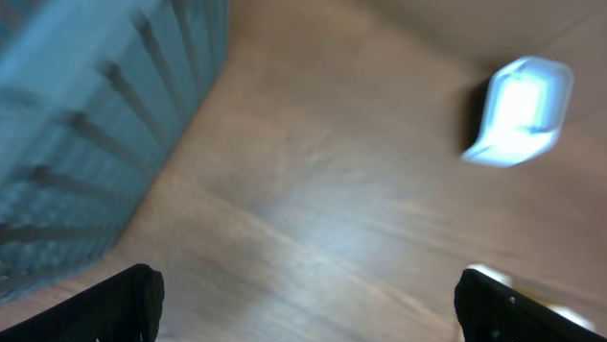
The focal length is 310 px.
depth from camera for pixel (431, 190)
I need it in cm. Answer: 45.3 centimeters
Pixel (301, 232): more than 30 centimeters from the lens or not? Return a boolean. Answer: true
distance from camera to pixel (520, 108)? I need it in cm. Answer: 41.8 centimeters
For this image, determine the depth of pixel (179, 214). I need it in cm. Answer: 39.6 centimeters
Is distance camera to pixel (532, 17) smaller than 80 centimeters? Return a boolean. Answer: true
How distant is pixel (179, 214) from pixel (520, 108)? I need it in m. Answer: 0.475 meters
